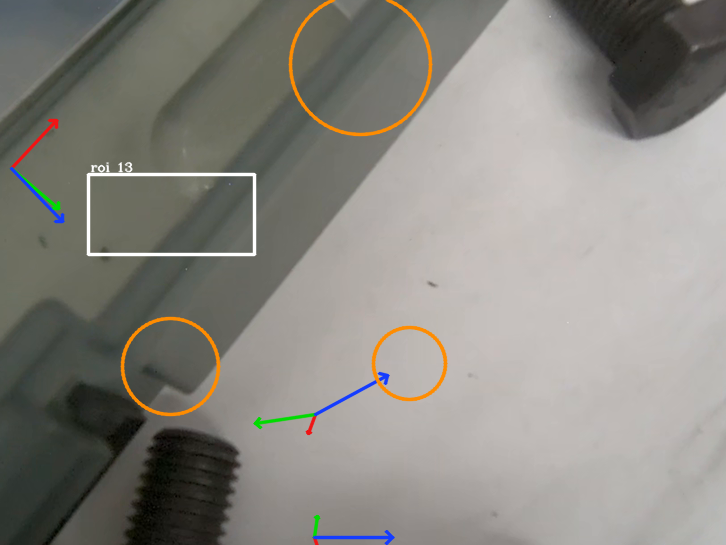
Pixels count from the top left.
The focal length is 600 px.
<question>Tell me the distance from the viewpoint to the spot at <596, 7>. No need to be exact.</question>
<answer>The depth is 12 cm.</answer>
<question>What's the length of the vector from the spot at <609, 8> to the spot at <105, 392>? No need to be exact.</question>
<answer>I'd say 11 cm.</answer>
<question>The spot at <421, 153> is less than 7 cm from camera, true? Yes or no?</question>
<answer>no</answer>
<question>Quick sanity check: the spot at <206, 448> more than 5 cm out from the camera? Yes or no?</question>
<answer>yes</answer>
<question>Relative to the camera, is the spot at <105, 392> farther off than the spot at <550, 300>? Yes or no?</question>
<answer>no</answer>
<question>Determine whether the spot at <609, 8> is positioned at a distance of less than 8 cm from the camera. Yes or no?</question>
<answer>no</answer>
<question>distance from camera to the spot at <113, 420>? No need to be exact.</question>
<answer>About 7 cm.</answer>
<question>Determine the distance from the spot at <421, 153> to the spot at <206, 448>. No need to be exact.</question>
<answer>Around 7 cm.</answer>
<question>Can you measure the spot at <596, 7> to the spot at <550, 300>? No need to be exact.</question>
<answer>~6 cm</answer>
